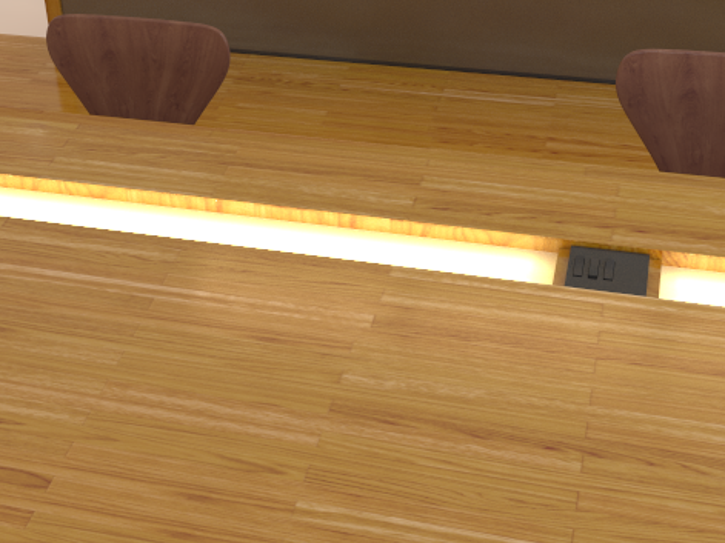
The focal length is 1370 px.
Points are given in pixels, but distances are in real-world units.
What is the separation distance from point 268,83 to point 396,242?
2.24 meters

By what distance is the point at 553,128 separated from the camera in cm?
362

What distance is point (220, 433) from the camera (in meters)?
1.39

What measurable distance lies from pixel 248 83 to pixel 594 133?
3.18 feet

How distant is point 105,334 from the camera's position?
1512mm

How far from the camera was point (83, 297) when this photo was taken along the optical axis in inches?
61.7

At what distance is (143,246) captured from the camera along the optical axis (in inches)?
64.8

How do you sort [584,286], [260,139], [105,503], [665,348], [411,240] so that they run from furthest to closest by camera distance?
[260,139] > [411,240] > [584,286] > [665,348] > [105,503]

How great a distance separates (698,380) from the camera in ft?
4.75

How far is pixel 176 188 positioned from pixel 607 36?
7.36 ft

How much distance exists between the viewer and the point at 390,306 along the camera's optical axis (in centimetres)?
155

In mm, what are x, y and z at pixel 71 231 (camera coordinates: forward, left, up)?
(1674, 361, 49)

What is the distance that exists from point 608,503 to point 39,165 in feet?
2.93

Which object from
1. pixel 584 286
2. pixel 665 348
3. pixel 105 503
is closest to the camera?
pixel 105 503

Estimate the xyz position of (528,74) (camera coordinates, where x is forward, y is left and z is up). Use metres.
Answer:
(3.86, -0.46, 0.55)

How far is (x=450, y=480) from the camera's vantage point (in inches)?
52.5

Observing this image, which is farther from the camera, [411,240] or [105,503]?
[411,240]

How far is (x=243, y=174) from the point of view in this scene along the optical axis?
1.77 metres

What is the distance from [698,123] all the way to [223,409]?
1425mm

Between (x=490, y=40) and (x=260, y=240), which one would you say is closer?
(x=260, y=240)

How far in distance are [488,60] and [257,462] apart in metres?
2.66

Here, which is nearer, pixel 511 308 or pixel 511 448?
pixel 511 448

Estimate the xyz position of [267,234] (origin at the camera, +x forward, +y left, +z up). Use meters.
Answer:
(1.70, 0.12, 0.05)
